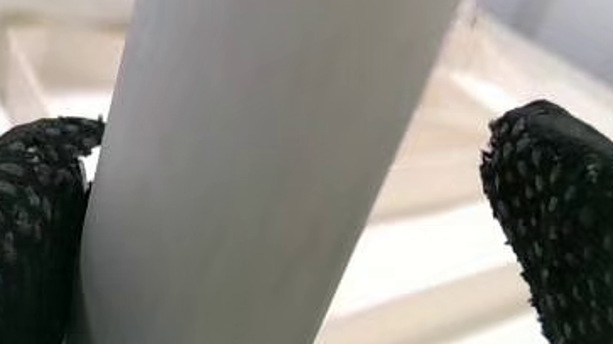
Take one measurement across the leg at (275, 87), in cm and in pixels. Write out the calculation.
Physical span ≈ 3.2 cm
Edge pixels: (130, 24), (399, 142)
Span in the image = sqrt((399 - 130)^2 + (142 - 24)^2) = 294 px
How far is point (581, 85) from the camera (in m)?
0.55
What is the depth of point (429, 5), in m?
0.07
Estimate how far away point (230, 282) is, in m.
0.07
